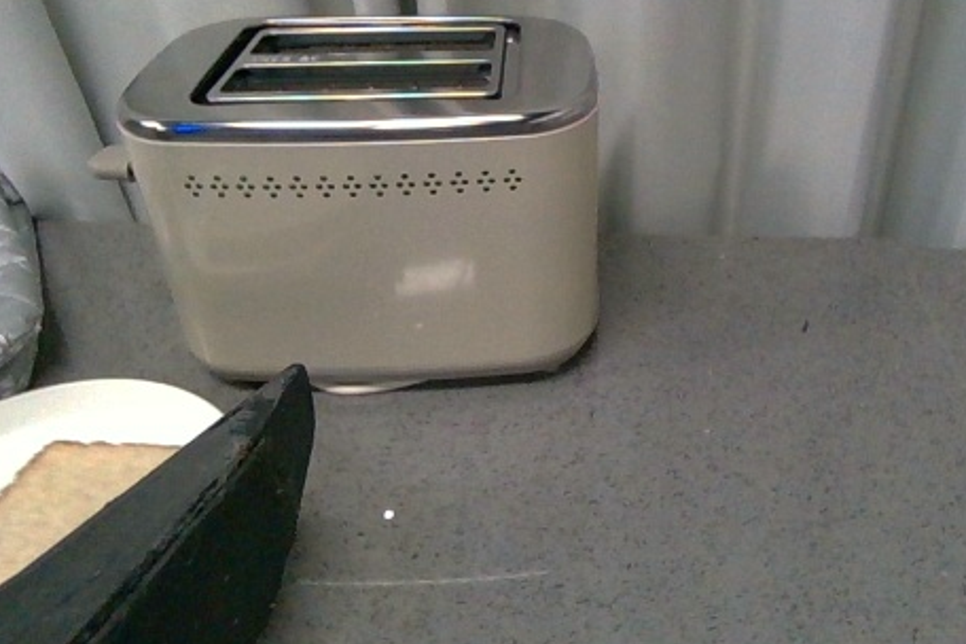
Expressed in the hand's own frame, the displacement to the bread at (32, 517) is 0.22 metres to the left, 0.20 metres down and 0.14 metres forward.
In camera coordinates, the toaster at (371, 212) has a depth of 0.43 metres.
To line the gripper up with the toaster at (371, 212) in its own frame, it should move 0.11 metres to the left and 0.15 metres down.
